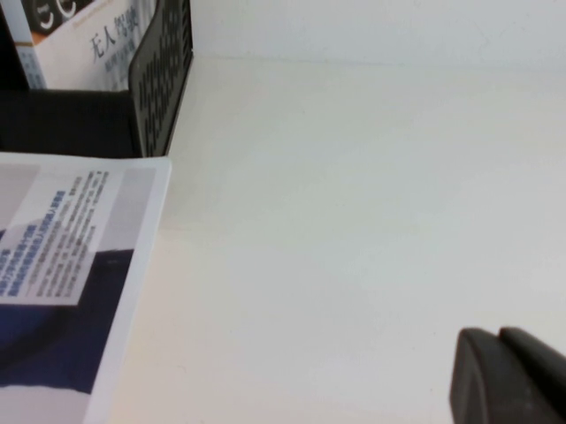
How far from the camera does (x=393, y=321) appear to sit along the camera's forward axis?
312 millimetres

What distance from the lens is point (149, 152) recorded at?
357 millimetres

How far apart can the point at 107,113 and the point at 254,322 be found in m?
0.15

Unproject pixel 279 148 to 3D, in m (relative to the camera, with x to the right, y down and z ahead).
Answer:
(-0.002, -0.062, 0.440)

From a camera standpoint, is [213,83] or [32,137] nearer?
[32,137]

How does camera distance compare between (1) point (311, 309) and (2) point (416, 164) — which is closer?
(1) point (311, 309)

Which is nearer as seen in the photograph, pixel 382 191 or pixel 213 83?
pixel 382 191

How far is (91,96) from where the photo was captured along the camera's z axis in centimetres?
31.0

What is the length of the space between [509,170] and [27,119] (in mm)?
353

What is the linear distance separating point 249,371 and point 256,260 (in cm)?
8.1

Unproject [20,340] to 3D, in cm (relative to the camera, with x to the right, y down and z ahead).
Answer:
(-11.3, 5.1, 23.5)

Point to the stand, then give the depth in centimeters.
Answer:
[164,62], 40.9 centimeters

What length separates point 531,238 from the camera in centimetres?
37.4

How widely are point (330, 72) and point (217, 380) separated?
367 mm

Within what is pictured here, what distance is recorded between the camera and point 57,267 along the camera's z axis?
10.58 inches

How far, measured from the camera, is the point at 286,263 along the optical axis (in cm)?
34.2

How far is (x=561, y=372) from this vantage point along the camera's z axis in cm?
9.4

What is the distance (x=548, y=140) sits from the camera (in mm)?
472
